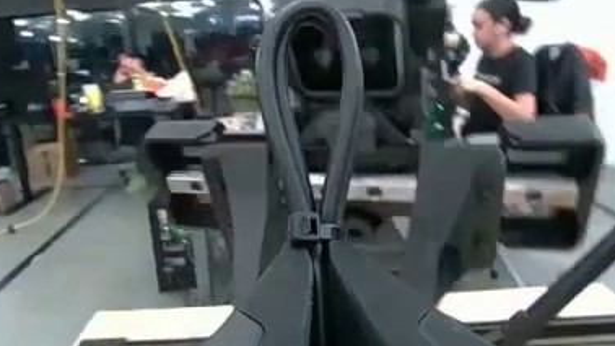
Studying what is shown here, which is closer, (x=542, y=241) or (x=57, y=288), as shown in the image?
(x=542, y=241)

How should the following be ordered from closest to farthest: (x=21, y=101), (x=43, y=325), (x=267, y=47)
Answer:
(x=267, y=47) → (x=43, y=325) → (x=21, y=101)

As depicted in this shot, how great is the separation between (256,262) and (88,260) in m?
3.224

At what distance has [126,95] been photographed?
12.766 feet

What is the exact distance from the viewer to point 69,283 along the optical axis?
2797 millimetres

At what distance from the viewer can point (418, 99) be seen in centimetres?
21.4

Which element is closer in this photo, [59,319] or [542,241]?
[542,241]

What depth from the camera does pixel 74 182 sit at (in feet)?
15.290

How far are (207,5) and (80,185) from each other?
1995mm

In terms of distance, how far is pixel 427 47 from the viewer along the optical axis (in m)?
0.207

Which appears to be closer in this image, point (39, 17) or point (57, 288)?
point (57, 288)

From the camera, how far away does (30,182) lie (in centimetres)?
439.3

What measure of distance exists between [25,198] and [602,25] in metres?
4.576

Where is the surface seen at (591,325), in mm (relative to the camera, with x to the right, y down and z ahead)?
(347, 188, 671)

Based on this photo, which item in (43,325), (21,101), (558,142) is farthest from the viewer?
(21,101)

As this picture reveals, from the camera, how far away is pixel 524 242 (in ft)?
0.707

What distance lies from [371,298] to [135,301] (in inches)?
106.90

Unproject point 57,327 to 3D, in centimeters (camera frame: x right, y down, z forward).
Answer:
(-116.3, 71.9, 235.5)

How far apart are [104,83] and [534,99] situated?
10.531 ft

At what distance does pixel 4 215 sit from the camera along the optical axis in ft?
13.008

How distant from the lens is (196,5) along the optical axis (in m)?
4.539

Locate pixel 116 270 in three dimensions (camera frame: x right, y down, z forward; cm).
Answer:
(-109.8, 55.9, 293.7)

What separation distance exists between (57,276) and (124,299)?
22.99 inches
